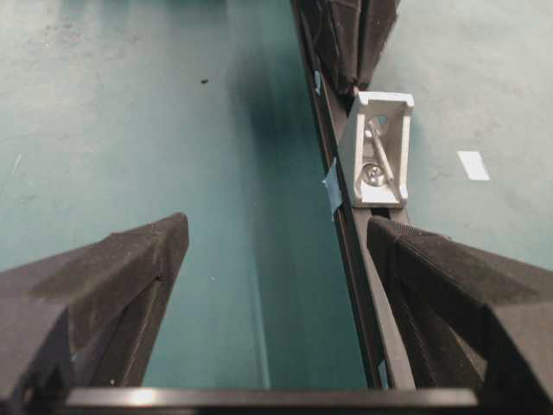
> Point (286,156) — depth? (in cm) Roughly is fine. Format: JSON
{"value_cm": 25}
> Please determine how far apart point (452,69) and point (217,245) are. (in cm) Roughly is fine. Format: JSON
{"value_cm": 18}
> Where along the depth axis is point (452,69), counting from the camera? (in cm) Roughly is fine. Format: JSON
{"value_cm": 30}
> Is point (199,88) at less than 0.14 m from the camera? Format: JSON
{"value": false}
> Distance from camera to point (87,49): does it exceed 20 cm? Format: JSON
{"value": true}
